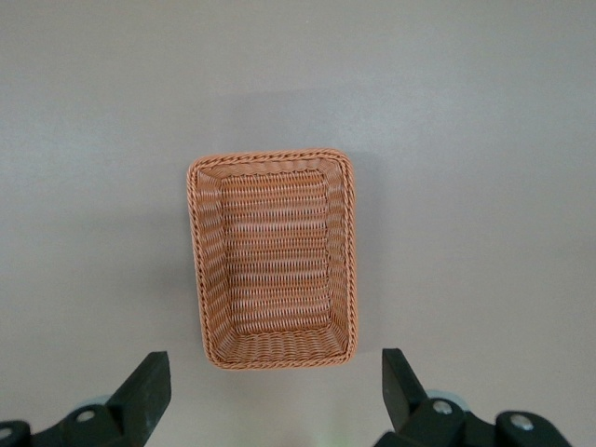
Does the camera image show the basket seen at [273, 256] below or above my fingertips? above
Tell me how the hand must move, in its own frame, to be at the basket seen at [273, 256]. 1.2 in to the left / 1.7 in down / 17.0 in forward
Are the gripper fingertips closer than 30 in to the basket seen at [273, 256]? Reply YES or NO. YES
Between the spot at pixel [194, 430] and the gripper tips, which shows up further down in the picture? the spot at pixel [194, 430]
